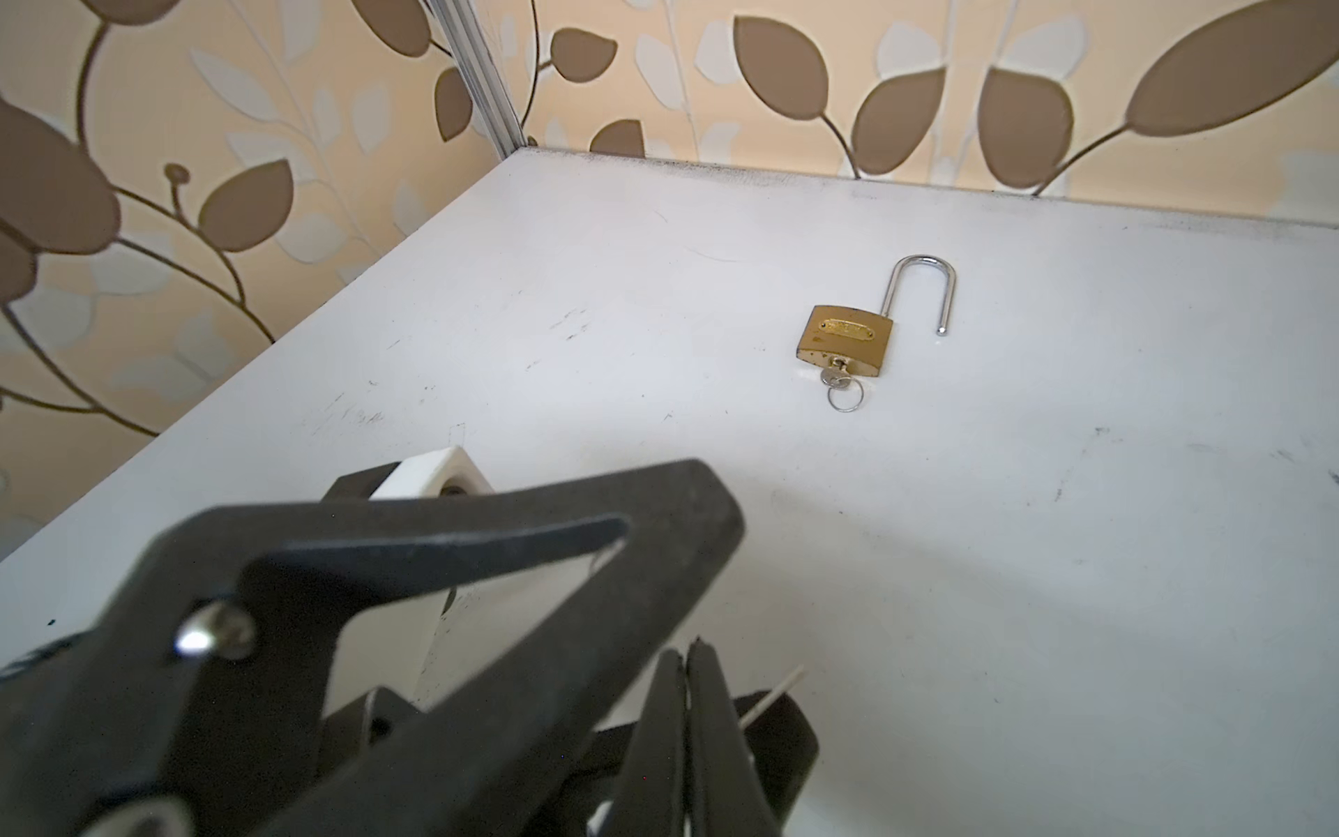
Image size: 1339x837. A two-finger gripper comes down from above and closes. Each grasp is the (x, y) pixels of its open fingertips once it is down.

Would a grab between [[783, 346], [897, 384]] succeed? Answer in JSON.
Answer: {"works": true}

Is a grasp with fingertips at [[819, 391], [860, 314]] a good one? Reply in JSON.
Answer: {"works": true}

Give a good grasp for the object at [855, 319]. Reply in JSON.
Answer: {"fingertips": [[788, 340], [900, 363]]}

